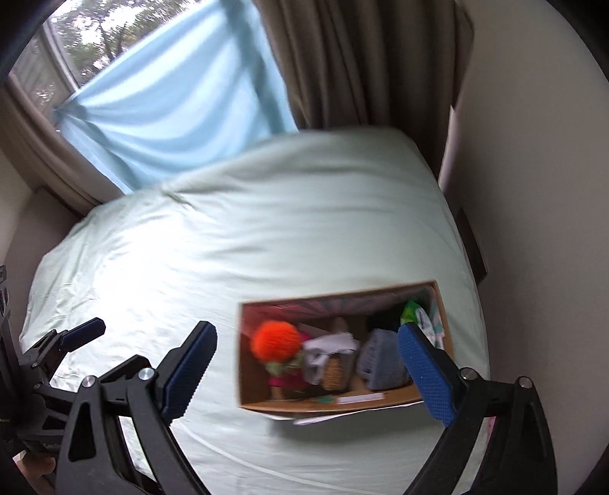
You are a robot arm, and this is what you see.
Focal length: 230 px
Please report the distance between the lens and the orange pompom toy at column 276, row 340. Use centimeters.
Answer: Around 29.9 cm.
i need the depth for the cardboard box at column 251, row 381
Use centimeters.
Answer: Depth: 31.5 cm.
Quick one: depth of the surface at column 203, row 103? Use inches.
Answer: 27.1 in from the camera.
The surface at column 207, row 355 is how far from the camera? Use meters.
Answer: Estimated at 0.102 m.
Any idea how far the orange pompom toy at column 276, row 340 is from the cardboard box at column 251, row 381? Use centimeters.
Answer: 8.9 cm or so.
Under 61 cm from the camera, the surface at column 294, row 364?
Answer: Yes
